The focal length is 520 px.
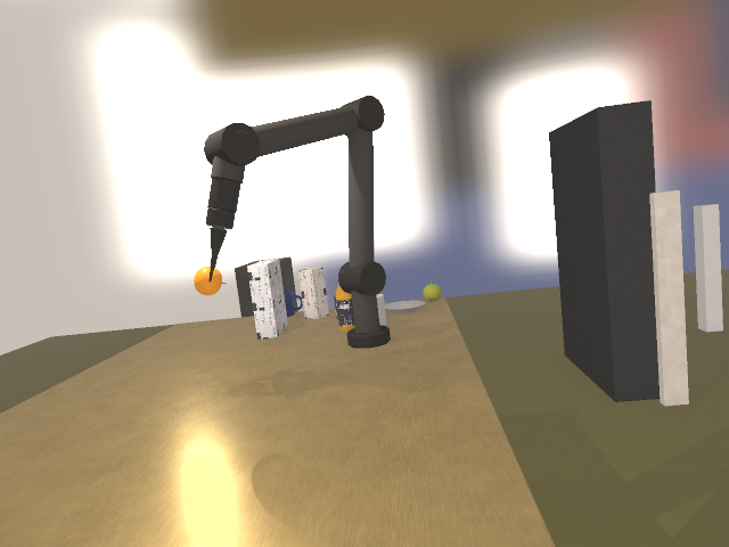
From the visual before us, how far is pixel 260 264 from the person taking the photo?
1525mm

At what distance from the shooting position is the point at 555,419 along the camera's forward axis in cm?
255.8

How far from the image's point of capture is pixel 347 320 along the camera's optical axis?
1.52 meters

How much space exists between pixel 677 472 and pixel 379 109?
5.845ft

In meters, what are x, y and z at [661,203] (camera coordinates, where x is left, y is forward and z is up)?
(-1.399, 2.443, 0.330)

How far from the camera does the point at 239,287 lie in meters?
2.76

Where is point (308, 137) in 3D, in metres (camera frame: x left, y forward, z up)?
(0.129, 1.188, 0.312)

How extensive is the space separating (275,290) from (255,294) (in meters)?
0.07

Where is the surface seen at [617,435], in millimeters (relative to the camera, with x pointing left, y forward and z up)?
(-1136, 2323, -728)

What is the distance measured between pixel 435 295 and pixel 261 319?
2.032 feet

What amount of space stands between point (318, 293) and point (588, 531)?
1.19 metres

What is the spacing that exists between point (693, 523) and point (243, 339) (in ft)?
5.13

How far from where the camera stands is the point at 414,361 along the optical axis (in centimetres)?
114.9

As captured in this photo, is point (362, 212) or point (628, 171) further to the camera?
point (628, 171)

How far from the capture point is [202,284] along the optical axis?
105.9 centimetres

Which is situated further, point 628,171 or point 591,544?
point 628,171

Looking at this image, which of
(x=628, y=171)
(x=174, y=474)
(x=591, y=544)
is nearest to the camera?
(x=174, y=474)

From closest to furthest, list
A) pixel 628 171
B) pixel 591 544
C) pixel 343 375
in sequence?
pixel 343 375 → pixel 591 544 → pixel 628 171

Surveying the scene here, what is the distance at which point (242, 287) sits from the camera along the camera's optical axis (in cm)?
276.3

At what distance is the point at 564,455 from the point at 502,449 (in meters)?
1.73

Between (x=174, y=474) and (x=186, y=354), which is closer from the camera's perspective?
(x=174, y=474)

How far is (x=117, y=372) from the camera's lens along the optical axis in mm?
1361

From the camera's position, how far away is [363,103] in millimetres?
1276
